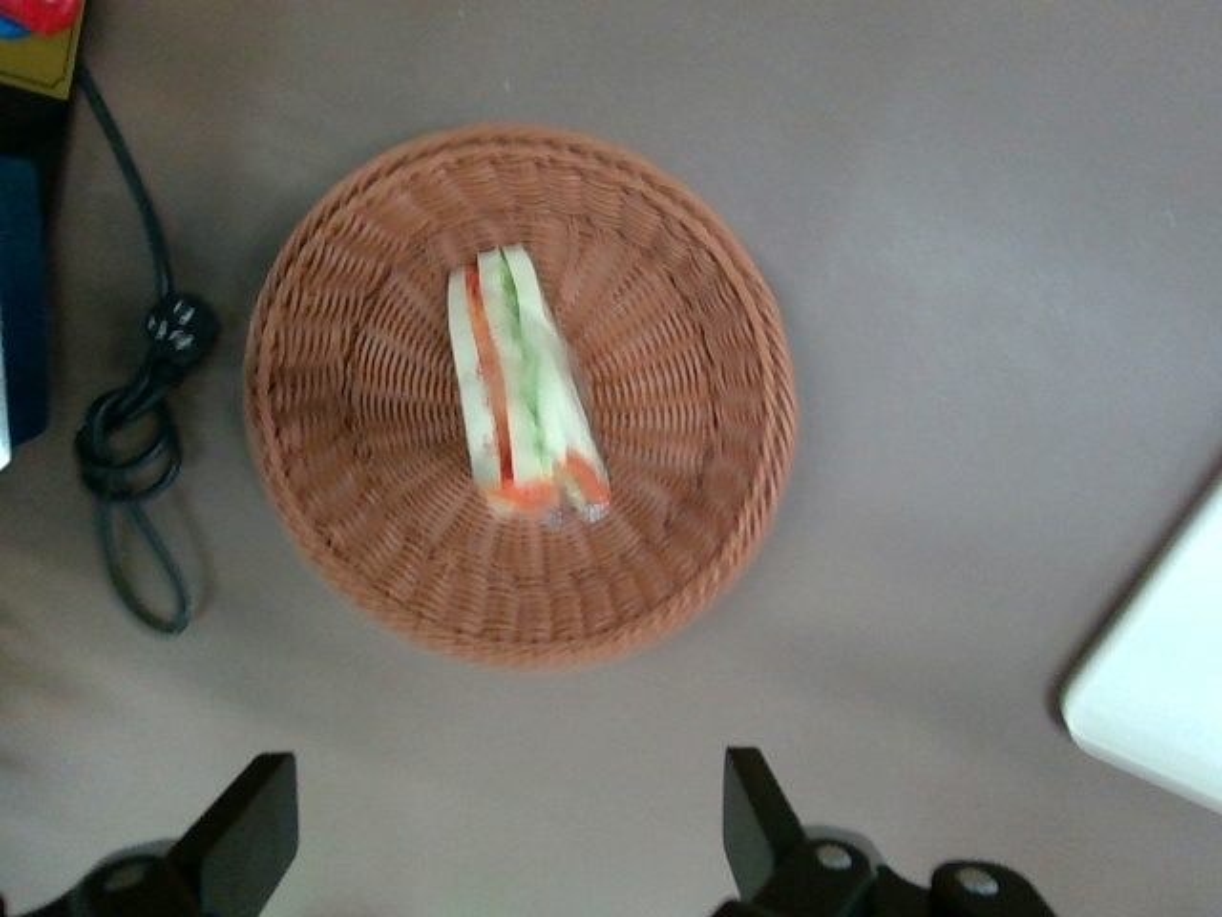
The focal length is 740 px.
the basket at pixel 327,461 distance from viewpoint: 0.43 meters
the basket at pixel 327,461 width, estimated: 0.29 meters
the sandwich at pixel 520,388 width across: 0.05 meters
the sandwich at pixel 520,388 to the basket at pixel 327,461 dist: 0.15 meters
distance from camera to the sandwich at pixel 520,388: 0.34 meters
